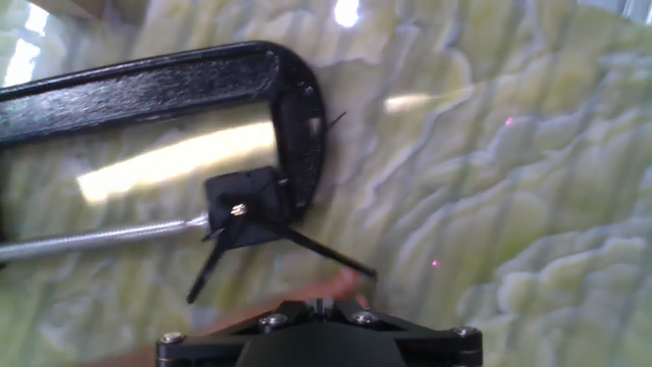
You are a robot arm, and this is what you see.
(1) Distance from the spot at (236, 278) to the spot at (32, 320), in m? Round it. Digits only.
Solution: 0.16
(2) Distance from the spot at (582, 105) to the spot at (632, 146), in m? Round it. Digits only.
Solution: 0.05
(3) Distance from the spot at (21, 286) to the spot at (517, 269), in m? Round it. Digits only.
Solution: 0.38
(4) What is the distance between the camera and the spot at (632, 146), in m? Round it. Digits only.
Solution: 0.35
(5) For this image, determine the depth of the spot at (517, 269). Use m. Round it. Digits only.
Solution: 0.35
(6) What's the depth to the spot at (21, 286), in m? Round it. Digits only.
Solution: 0.35
(7) Compute the depth of the spot at (236, 278) in camera coordinates. Use m. Round it. Digits only.
Solution: 0.35
